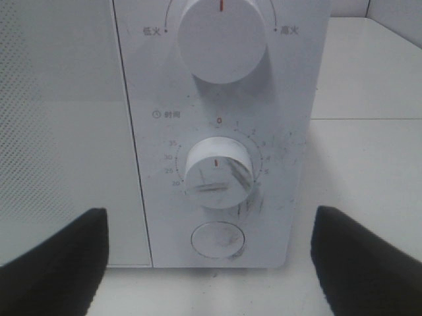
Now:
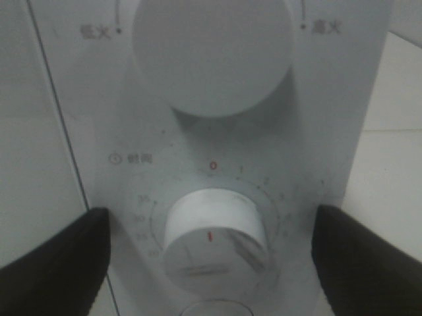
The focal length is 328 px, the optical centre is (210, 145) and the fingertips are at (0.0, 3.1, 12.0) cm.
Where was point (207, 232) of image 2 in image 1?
[214, 160]
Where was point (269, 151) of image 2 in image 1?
[255, 111]
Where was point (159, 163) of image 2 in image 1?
[184, 118]
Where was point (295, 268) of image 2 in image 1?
[273, 198]
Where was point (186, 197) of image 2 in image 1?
[200, 142]
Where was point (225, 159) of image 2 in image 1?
[227, 116]
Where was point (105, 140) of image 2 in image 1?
[151, 101]
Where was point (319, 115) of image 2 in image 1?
[286, 87]
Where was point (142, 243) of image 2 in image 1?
[169, 176]
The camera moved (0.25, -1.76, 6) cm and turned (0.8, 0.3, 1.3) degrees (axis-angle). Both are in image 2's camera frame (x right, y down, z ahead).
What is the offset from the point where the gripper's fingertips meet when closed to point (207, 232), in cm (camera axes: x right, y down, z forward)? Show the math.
In image 1: (214, 160)
Lens distortion: small
Corrected for the turn = (214, 160) rotated by (-0.8, -0.3, -1.3) degrees = (213, 165)
Parallax in y = 165 - 232 = -67 px
Pixels from centre = 165 - 145 = 20 px
Depth = (focal length · move down - pixels from centre · move ahead) / parallax = (328 · (-1.76) - 20 · 6) / (-67) = (-577.28 - 120) / (-67) = -697.28 / (-67) = 10.4 cm
Right of the camera = (x - centre x) · depth / focal length = (207 - 210) · 10.4 / 328 = -0.1 cm
Down from the camera = (y - centre y) · depth / focal length = (232 - 145) · 10.4 / 328 = 2.8 cm
Offset = (right, down, depth) - fingertips = (-0.1, 2.8, 10.4) - (0.0, 3.1, 12.0) = (-0.1, -0.3, -1.6) cm
Between the fingers? yes
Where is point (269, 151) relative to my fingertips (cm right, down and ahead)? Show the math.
In image 1: (255, 111)
Lens distortion: small
Corrected for the turn = (255, 111) rotated by (-0.8, -0.3, -1.3) degrees = (252, 115)
Parallax in y = 115 - 151 = -36 px
Pixels from centre = 115 - 145 = -30 px
Depth = (focal length · move down - pixels from centre · move ahead) / parallax = (328 · (-1.76) - (-30) · 6) / (-36) = (-577.28 - (-180)) / (-36) = -397.28 / (-36) = 11.0 cm
Right of the camera = (x - centre x) · depth / focal length = (269 - 210) · 11.0 / 328 = 2.0 cm
Down from the camera = (y - centre y) · depth / focal length = (151 - 145) · 11.0 / 328 = 0.2 cm
Offset = (right, down, depth) - fingertips = (2.0, 0.2, 11.0) - (0.0, 3.1, 12.0) = (2.0, -2.9, -1.0) cm
Between the fingers? no
